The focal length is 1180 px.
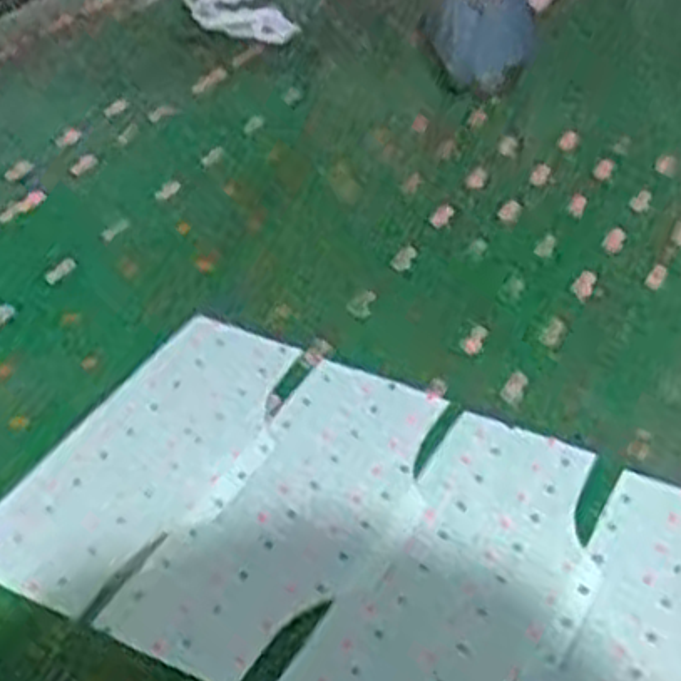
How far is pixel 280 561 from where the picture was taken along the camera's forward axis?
0.77 m

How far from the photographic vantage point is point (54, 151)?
3.950 ft

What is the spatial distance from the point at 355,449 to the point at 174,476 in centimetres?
12.7

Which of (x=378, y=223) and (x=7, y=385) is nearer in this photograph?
(x=7, y=385)

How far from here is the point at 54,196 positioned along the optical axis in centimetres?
114.7

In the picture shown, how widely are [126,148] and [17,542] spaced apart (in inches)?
21.41

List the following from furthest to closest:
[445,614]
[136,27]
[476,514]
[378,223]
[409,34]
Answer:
[136,27], [409,34], [378,223], [476,514], [445,614]

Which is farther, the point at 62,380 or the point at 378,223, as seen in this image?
the point at 378,223

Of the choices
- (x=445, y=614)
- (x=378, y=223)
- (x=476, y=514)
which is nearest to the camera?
(x=445, y=614)

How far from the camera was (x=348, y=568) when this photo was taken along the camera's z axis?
2.497 feet

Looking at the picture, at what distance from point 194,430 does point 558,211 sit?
1.440ft

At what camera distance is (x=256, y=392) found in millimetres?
896

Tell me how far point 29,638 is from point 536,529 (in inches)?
12.75

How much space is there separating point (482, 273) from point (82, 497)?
15.13 inches

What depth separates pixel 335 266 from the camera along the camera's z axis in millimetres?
1004

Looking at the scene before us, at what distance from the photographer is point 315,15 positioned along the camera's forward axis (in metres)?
1.48

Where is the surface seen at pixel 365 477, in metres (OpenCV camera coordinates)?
(0.017, 0.093, 0.820)

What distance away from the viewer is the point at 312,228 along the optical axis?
105.1cm

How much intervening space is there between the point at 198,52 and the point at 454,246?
20.13 inches

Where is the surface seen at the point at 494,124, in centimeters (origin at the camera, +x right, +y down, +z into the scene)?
(17.0, -23.8, 129.3)

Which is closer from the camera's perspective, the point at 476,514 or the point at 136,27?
the point at 476,514

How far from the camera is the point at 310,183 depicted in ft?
3.69

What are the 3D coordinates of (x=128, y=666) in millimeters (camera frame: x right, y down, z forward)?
(-124, 190, 710)
